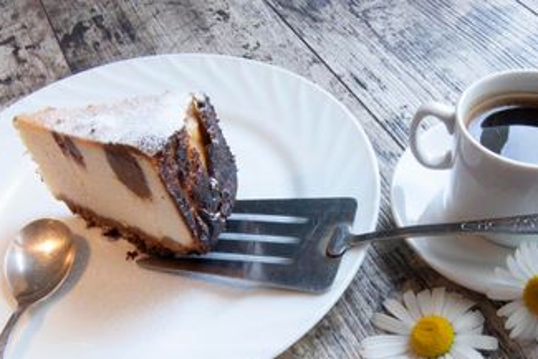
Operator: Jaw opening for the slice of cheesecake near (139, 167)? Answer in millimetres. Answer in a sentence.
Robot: The slice of cheesecake near (139, 167) is roughly 63 millimetres across.
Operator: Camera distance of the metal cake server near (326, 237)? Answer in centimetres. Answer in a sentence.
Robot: The depth of the metal cake server near (326, 237) is 39.3 centimetres.
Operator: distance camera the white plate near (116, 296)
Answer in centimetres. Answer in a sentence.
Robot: Relative to the camera, the white plate near (116, 296) sits at a depth of 40.0 centimetres.
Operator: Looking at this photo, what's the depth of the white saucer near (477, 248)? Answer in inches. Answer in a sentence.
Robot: From the viewpoint of this photo, the white saucer near (477, 248) is 15.4 inches away.
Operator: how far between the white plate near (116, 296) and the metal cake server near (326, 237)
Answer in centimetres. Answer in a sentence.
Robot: The distance separating the white plate near (116, 296) and the metal cake server near (326, 237) is roughly 9.1 centimetres.
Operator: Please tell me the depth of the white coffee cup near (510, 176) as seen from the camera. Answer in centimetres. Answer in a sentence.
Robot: The white coffee cup near (510, 176) lies at roughly 36.1 centimetres from the camera.
